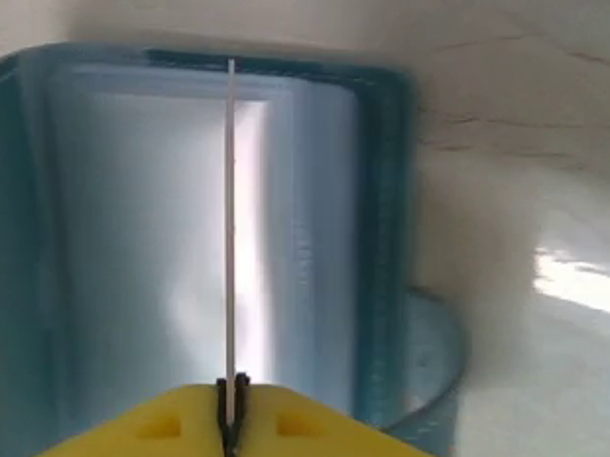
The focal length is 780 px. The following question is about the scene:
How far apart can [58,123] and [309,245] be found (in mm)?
66

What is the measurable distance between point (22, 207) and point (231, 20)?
0.064 metres

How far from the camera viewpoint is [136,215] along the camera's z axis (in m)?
0.170

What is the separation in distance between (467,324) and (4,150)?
10.1 cm

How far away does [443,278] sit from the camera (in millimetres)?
147

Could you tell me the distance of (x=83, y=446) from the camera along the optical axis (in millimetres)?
76

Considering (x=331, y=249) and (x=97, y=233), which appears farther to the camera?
(x=97, y=233)

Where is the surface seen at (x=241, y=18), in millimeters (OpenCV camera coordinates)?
(-12, -41, 147)

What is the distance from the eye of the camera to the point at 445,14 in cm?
13.0

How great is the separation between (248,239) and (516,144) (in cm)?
5.6

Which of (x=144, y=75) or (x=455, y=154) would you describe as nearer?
(x=455, y=154)

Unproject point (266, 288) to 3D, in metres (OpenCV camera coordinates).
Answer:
(-0.008, 0.012, 0.161)

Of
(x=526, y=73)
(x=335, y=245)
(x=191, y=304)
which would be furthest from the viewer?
(x=191, y=304)

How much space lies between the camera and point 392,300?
0.496 ft

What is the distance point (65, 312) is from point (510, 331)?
0.103 meters

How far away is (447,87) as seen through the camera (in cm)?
13.4

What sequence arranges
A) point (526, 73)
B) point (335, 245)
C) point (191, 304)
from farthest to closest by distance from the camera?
point (191, 304), point (335, 245), point (526, 73)

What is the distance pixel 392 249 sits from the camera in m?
0.148

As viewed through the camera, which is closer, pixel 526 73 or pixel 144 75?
pixel 526 73

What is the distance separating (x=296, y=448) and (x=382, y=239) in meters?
0.075

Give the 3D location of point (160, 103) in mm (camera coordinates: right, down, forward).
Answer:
(-30, -26, 157)

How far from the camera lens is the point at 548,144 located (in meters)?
0.130

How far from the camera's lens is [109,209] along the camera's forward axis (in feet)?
0.568
